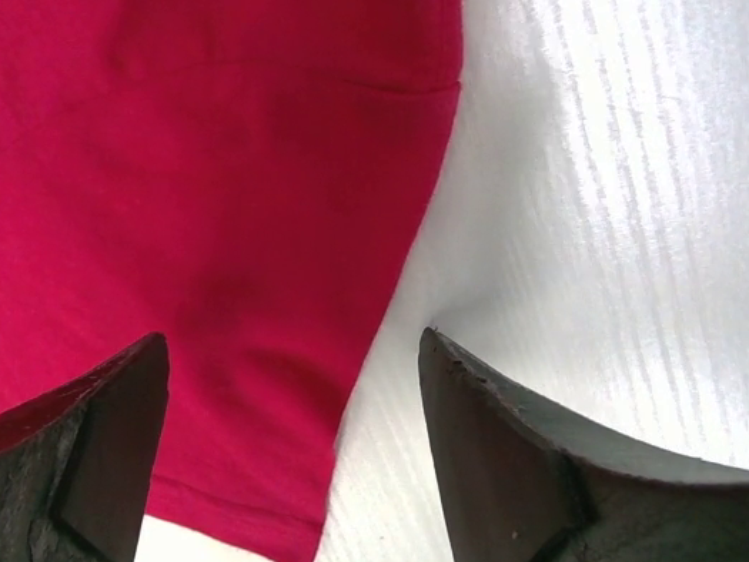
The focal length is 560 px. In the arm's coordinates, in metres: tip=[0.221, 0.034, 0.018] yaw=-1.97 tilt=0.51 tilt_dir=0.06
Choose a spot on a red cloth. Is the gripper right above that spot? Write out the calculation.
Red cloth: at (181, 136)
Spot straight below the gripper: (299, 335)
Gap right in the image ≈ -0.028 m
Gap up in the image ≈ 0.052 m
Image right, in the arm's axes = (cos(yaw), sin(yaw)) = (cos(-1.97), sin(-1.97)) = (-0.389, -0.921)
Image up, in the arm's axes = (-sin(yaw), cos(yaw)) = (0.921, -0.389)
Move = gap right × image right + gap up × image up = -0.028 × (-0.389, -0.921) + 0.052 × (0.921, -0.389) = (0.059, 0.006) m
New position = tip + move = (0.221, 0.034) + (0.059, 0.006) = (0.280, 0.040) m
Length of the move = √(0.059² + 0.006²) = 0.059 m
Lined up (within 0.02 m)? 0.059 ≥ 0.02, so no
